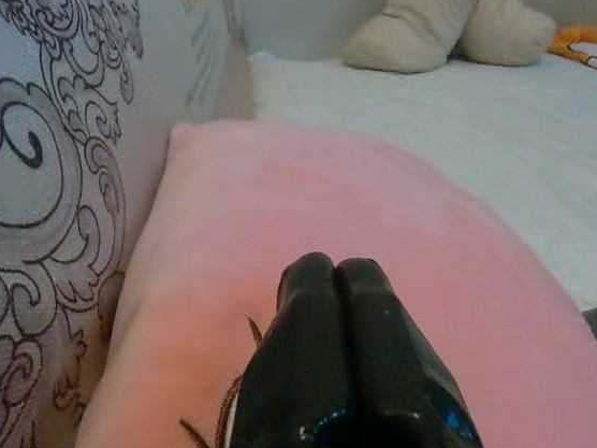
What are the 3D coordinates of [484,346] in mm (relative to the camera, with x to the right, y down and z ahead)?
(69, 45, 161)

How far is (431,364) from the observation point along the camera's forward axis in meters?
0.065

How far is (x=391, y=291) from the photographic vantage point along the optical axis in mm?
79

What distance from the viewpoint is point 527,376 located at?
6.16 inches

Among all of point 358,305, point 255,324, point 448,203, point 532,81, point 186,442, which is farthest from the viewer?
point 532,81

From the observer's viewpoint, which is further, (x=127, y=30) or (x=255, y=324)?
(x=127, y=30)

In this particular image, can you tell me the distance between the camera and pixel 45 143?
156 mm

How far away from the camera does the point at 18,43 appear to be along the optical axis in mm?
154

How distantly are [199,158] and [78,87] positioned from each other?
0.263 feet

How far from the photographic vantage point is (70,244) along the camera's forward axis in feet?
0.533

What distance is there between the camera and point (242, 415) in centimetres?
6.4

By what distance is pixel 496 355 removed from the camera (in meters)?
0.160

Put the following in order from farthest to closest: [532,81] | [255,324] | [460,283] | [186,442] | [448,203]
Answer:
1. [532,81]
2. [448,203]
3. [460,283]
4. [255,324]
5. [186,442]

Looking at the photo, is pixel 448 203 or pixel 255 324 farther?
pixel 448 203

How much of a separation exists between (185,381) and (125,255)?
9.6 cm

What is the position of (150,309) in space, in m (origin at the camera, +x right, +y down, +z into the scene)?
(-0.052, 0.030, 0.155)

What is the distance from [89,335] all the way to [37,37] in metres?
0.115

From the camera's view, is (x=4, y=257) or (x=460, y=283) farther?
(x=460, y=283)

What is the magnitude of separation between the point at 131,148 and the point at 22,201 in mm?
105

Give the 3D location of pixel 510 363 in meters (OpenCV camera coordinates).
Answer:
(0.077, 0.051, 0.158)

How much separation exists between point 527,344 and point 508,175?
0.441 metres

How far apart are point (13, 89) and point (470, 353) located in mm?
180

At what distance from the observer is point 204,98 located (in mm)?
487
